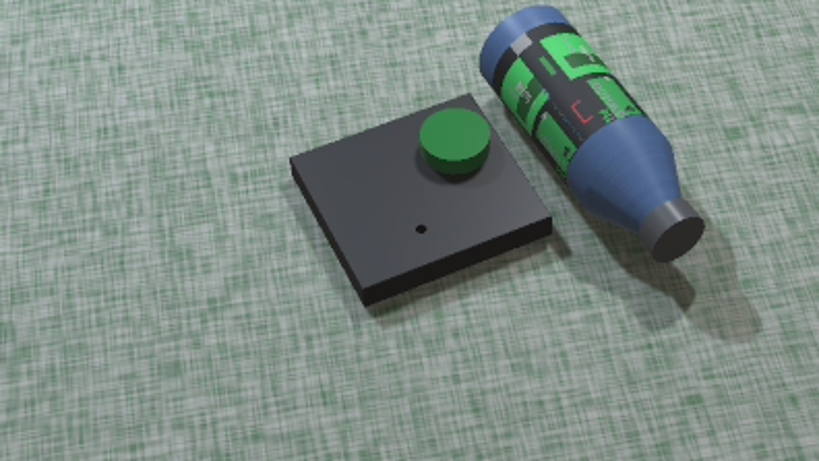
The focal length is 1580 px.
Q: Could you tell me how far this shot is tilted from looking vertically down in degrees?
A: 39
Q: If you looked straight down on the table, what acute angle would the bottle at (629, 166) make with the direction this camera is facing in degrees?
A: 24
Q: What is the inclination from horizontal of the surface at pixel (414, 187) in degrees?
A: 0
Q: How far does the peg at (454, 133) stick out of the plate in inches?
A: 0.4
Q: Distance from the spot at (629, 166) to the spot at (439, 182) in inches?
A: 4.0
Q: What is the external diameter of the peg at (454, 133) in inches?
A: 1.4
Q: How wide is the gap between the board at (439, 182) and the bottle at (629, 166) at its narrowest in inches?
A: 0.4
